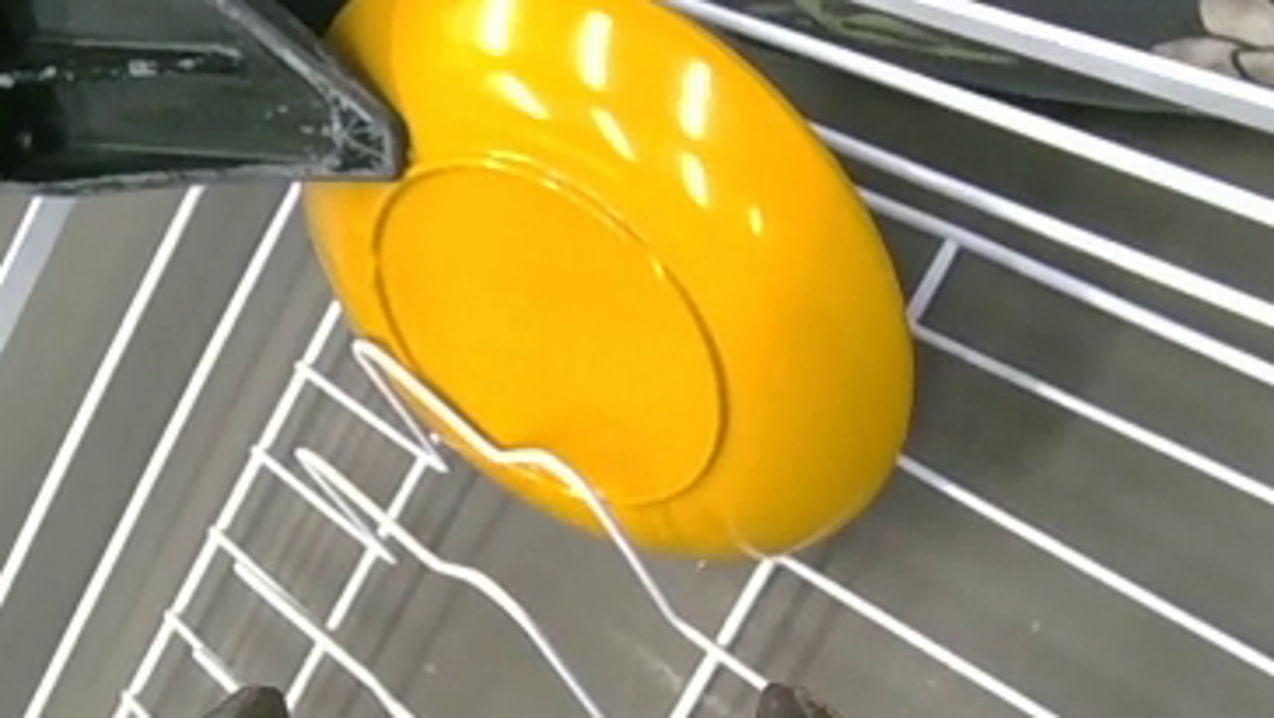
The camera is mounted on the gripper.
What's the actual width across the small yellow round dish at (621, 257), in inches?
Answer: 5.7
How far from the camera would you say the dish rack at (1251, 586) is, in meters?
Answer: 0.286
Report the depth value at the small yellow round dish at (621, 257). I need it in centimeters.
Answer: 26.2
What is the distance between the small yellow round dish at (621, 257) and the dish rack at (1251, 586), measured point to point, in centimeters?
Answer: 15.0
